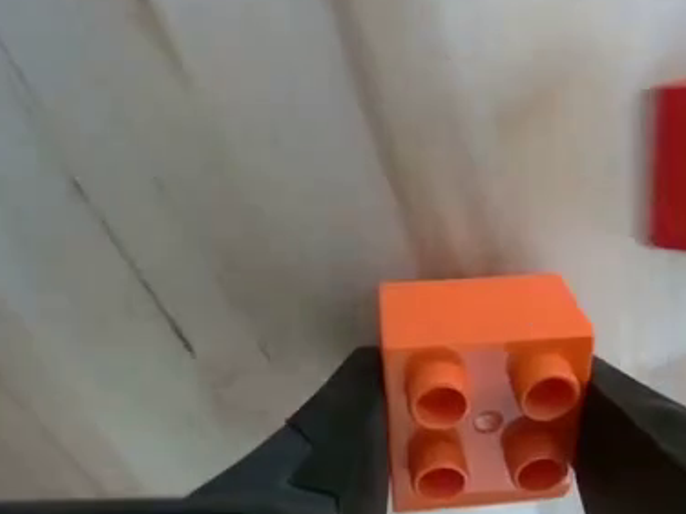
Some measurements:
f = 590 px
[request] If a pan meant to centre the small orange four-stud brick at (482,409) went the wrong way, which edge of the view would the small orange four-stud brick at (482,409) drift toward, right or left? Format: JSON
[reply] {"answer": "right"}
[request] For someone facing the lens head-on, which arm, right or left, could reach the small orange four-stud brick at (482,409) without crossing their body? Format: JSON
[reply] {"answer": "left"}
